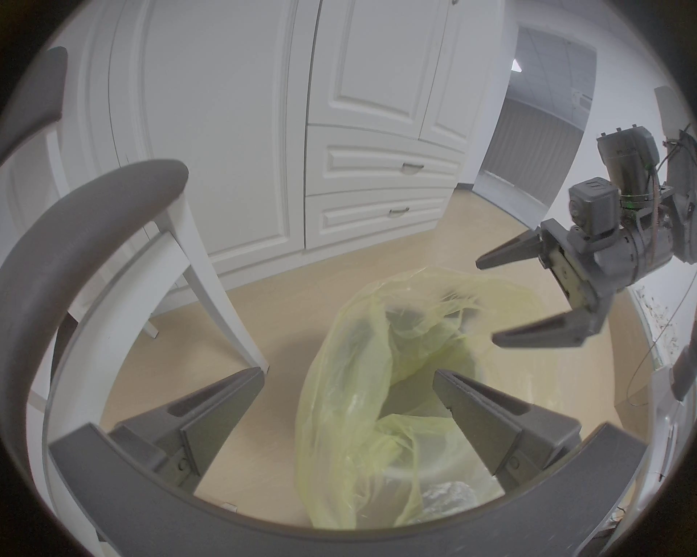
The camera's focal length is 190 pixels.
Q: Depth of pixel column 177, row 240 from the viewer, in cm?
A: 12.8 centimetres.
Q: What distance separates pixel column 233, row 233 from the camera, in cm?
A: 42.8 centimetres.
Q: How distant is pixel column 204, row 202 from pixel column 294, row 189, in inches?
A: 8.7 inches.
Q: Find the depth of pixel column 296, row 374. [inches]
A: 16.0 inches.
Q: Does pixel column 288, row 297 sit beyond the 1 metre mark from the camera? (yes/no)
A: No.
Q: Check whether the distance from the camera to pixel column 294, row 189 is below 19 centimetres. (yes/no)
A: No.
